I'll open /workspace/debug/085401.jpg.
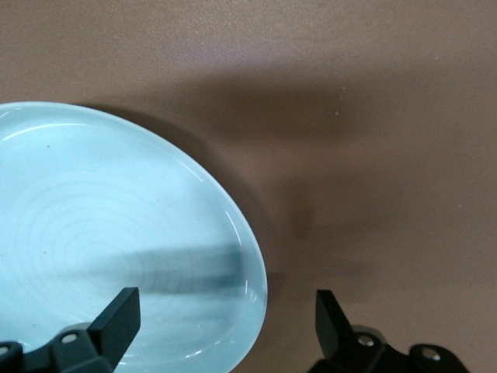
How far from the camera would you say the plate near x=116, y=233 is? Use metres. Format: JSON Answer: {"estimate_m": 0.158}
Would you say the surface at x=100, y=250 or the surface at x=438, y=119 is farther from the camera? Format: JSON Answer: {"estimate": "surface at x=100, y=250"}
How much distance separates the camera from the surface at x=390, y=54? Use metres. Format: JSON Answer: {"estimate_m": 0.116}
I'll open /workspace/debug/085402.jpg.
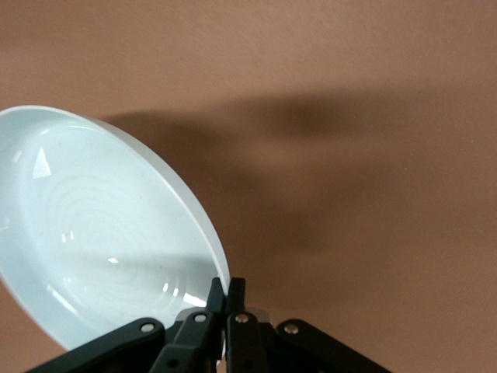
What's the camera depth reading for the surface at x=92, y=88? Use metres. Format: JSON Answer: {"estimate_m": 0.214}
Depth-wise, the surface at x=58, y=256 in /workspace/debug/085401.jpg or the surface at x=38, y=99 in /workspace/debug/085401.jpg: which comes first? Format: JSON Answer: {"estimate": "surface at x=38, y=99 in /workspace/debug/085401.jpg"}
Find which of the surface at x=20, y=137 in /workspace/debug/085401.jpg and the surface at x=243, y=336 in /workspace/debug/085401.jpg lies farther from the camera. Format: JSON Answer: {"estimate": "surface at x=243, y=336 in /workspace/debug/085401.jpg"}
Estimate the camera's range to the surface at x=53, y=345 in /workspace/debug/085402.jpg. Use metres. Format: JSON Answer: {"estimate_m": 0.323}
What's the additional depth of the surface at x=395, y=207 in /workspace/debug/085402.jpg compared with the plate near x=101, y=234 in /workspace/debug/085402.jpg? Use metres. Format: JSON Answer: {"estimate_m": 0.033}
